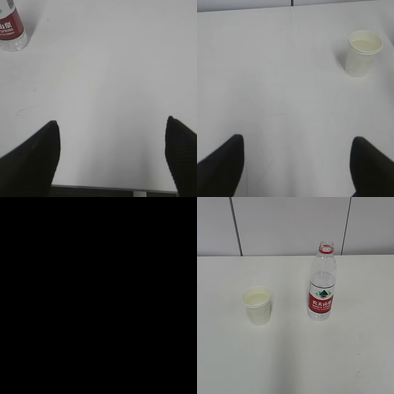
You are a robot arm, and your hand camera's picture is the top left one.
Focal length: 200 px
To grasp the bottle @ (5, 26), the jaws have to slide left.
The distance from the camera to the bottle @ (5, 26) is 364 millimetres.
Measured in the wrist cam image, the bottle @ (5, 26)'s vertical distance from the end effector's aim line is 27 millimetres up.
